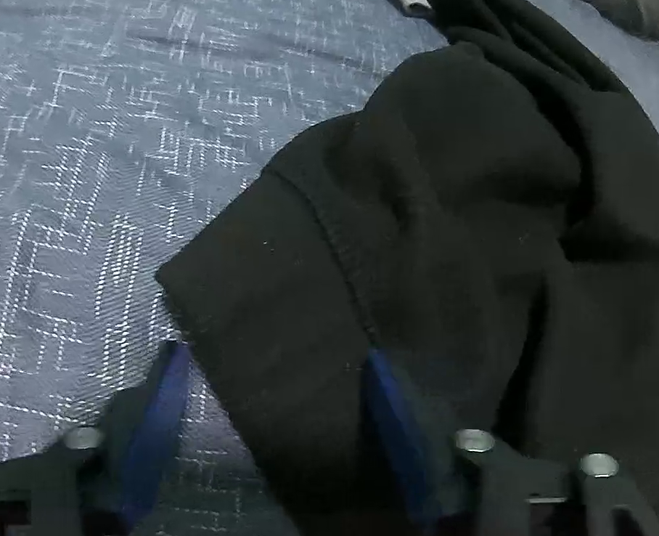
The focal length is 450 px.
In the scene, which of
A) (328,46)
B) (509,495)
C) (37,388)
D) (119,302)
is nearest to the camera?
(509,495)

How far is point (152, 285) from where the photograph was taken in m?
0.12

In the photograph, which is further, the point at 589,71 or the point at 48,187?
the point at 589,71

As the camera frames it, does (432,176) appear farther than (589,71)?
No

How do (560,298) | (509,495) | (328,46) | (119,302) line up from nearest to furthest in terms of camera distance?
(509,495) < (119,302) < (560,298) < (328,46)

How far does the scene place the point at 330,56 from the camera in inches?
8.96

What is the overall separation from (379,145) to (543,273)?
0.07 m

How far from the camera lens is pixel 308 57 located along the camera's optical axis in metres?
0.22

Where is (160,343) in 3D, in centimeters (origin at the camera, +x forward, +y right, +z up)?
(11.8, -4.7, -2.2)

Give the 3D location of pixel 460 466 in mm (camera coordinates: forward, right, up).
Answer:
(76, 25, -37)

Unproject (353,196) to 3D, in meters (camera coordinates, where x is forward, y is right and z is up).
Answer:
(0.140, 0.008, 0.023)

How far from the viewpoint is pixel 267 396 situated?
11.6 centimetres

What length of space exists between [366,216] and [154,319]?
0.07m

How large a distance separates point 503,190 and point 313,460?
115 mm

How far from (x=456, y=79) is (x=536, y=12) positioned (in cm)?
19.4

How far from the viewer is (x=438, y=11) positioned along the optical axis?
1.025ft

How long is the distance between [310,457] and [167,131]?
0.412ft

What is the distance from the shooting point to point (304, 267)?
12.6 centimetres

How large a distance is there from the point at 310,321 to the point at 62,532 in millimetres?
85

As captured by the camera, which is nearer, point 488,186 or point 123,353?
point 123,353

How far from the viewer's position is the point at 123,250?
0.414 ft

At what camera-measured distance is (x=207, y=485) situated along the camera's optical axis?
0.352 ft

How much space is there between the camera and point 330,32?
24.4 centimetres
